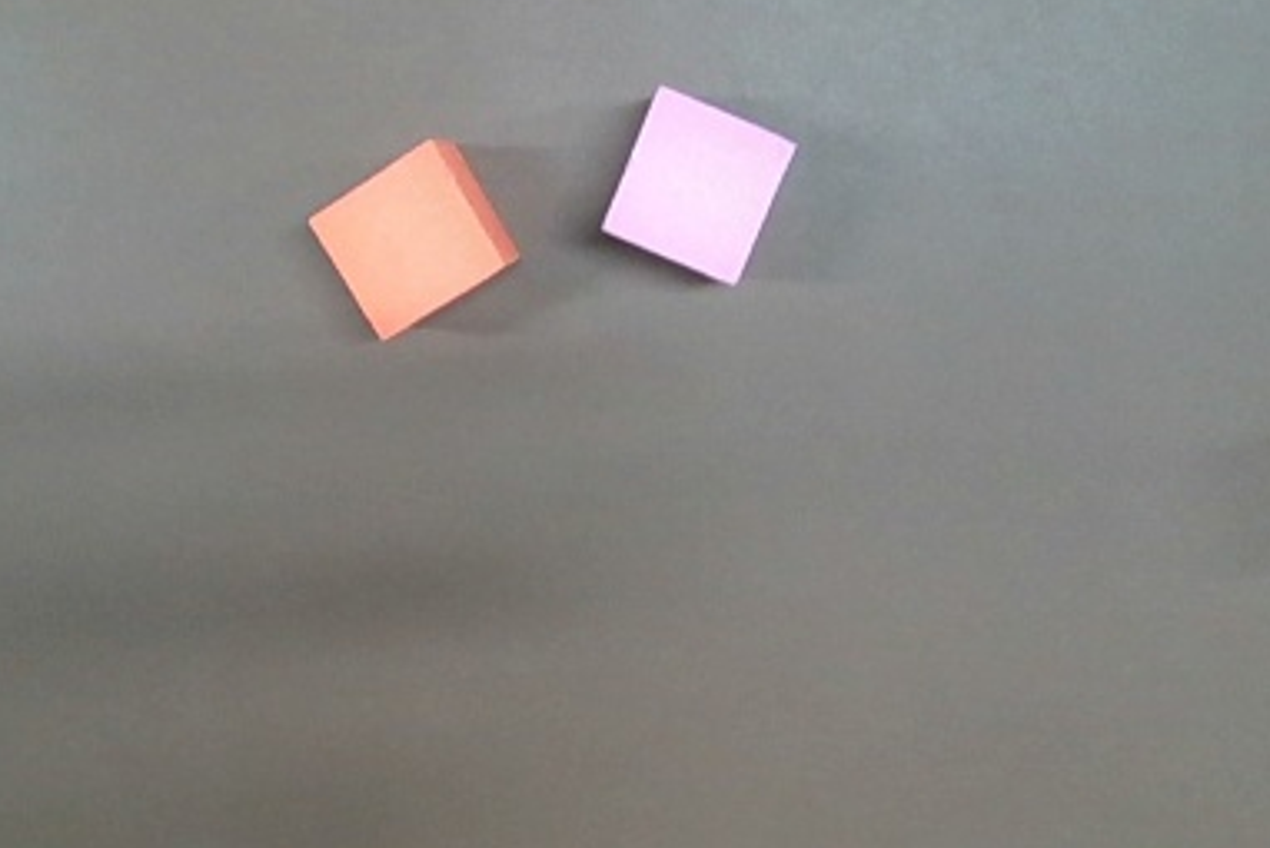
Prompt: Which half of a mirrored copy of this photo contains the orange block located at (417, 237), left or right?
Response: Right.

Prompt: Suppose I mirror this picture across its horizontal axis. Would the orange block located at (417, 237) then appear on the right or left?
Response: Left.

